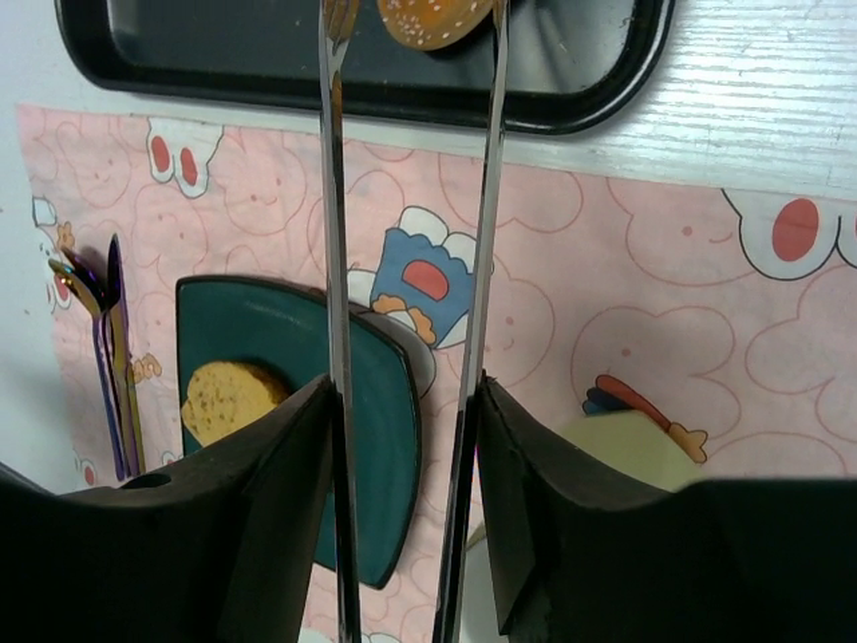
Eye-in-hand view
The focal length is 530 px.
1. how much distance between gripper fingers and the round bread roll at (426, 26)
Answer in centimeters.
15.2 centimeters
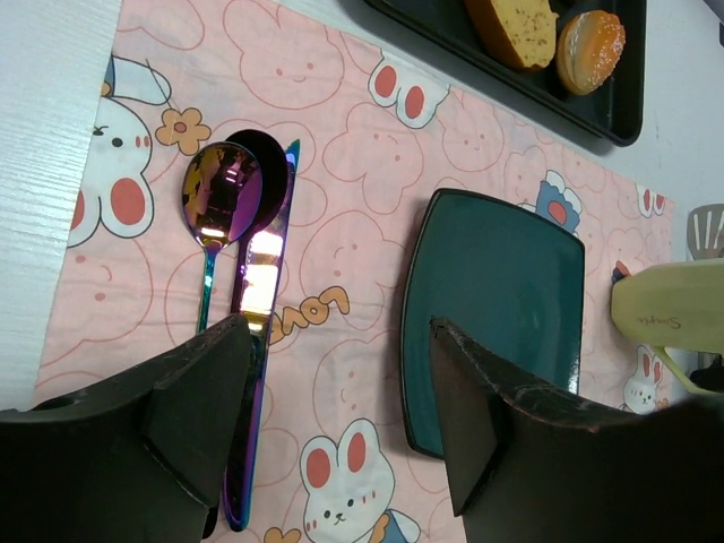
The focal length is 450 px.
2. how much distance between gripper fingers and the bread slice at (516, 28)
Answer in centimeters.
30.9 centimeters
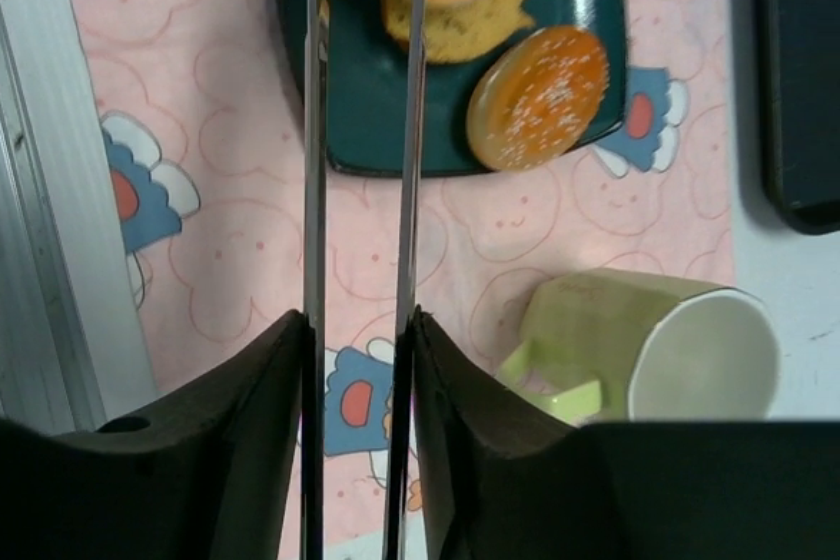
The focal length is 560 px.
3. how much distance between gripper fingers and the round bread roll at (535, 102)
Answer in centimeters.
15.9 centimeters
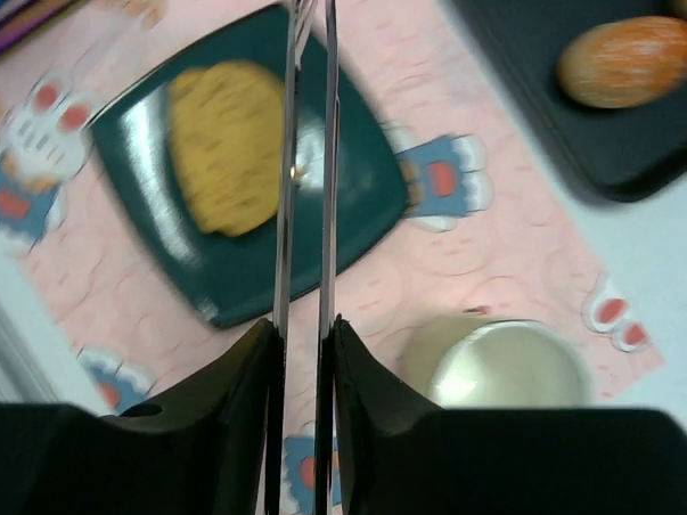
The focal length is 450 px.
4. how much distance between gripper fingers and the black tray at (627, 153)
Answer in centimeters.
30.9 centimeters
